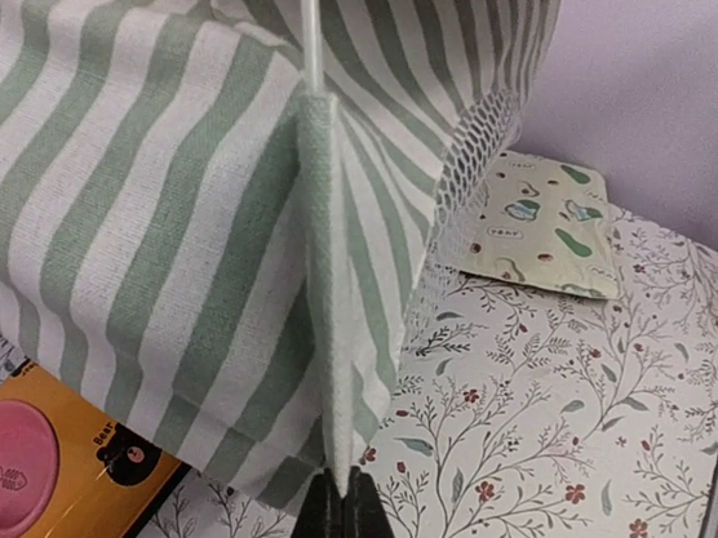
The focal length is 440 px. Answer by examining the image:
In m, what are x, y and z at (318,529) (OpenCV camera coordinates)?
(-0.007, 0.046, 0.068)

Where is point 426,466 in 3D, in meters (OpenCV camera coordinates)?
(0.052, 0.149, 0.309)

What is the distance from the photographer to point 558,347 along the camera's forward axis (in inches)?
15.58

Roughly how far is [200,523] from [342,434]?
25.9 cm

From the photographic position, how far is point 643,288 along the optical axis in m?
0.460

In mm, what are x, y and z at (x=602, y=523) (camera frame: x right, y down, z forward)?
(185, 190, 259)

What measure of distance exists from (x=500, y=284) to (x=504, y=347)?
0.303 feet

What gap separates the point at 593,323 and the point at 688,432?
156mm

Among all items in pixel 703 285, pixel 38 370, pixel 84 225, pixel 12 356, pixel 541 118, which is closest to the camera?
pixel 84 225

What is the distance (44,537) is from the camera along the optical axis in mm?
206

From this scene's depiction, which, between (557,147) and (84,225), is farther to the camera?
(557,147)

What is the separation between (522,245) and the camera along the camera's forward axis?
49.5 centimetres

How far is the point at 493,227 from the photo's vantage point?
528 millimetres

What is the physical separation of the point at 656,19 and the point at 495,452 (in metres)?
0.601

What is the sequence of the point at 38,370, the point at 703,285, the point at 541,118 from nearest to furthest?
the point at 38,370, the point at 703,285, the point at 541,118

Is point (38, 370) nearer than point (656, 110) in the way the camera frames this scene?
Yes

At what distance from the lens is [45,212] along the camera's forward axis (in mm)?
81

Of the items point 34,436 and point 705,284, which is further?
point 705,284

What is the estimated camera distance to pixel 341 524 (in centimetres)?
7.5

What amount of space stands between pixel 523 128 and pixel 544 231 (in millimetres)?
272

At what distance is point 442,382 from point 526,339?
0.102 metres

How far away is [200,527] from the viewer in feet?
0.869

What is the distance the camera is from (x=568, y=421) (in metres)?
0.333
